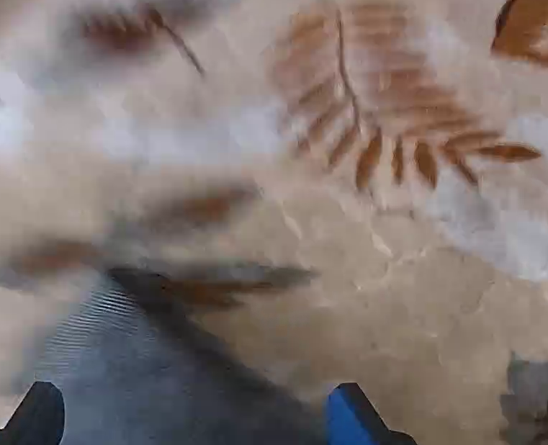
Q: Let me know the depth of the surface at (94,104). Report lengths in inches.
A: about 9in
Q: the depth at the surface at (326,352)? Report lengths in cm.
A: about 17cm
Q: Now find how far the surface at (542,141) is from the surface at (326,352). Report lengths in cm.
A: about 16cm
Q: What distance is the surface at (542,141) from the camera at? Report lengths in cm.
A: about 20cm
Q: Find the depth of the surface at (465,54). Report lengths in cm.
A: about 23cm
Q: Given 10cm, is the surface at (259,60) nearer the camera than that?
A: no
